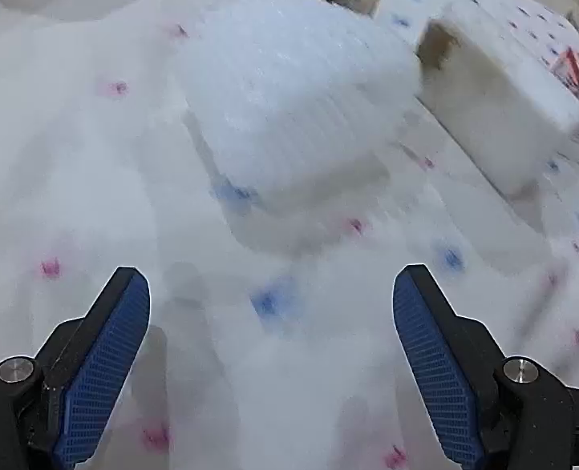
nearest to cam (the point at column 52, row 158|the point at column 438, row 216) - The point at column 52, row 158.
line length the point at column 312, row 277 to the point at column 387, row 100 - 6.3 cm.
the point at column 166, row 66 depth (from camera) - 18.2 cm.
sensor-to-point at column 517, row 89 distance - 17.3 cm.
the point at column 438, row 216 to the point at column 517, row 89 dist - 5.9 cm.
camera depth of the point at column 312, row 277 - 15.4 cm.
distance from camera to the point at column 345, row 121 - 14.9 cm.
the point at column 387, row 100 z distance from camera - 15.8 cm.
